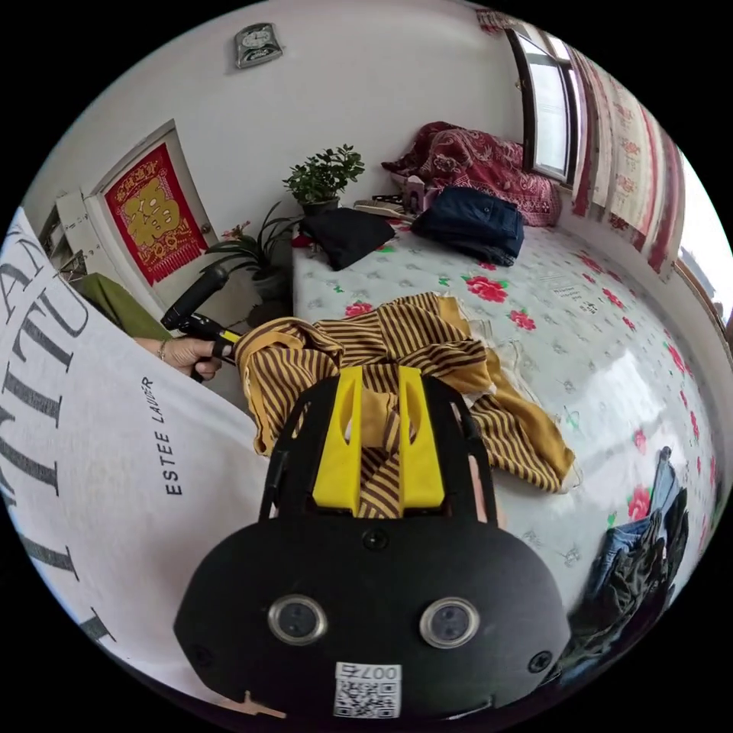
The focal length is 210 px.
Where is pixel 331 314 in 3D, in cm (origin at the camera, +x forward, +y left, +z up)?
(56.6, 10.0, 16.2)

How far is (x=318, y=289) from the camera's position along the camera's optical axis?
0.65 meters

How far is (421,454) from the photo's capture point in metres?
0.07

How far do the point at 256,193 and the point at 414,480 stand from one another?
1630 mm

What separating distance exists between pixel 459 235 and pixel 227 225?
4.590 ft

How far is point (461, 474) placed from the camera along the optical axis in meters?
0.06

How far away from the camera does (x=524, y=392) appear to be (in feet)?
1.19

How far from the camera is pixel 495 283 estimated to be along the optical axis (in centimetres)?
60.5

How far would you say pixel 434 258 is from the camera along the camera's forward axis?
0.72 meters

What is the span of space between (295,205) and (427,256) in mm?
961

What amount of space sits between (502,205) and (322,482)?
40.03 inches

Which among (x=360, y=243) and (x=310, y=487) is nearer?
(x=310, y=487)

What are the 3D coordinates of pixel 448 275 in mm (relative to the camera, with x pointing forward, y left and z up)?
(644, -268, 329)

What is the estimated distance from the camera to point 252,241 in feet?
3.61

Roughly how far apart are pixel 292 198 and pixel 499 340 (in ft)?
4.56

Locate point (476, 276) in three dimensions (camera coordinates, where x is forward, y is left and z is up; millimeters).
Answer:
(633, -366, 330)

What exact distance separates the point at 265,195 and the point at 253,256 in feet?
1.34

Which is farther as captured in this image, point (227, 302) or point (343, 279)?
point (227, 302)

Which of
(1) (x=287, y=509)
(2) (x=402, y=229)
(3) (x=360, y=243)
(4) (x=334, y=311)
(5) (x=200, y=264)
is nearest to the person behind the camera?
(1) (x=287, y=509)

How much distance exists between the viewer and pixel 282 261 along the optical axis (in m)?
1.30

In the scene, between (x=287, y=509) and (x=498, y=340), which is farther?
(x=498, y=340)

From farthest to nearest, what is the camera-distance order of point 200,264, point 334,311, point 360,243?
point 200,264 > point 360,243 > point 334,311

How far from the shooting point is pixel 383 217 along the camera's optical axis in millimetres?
1017
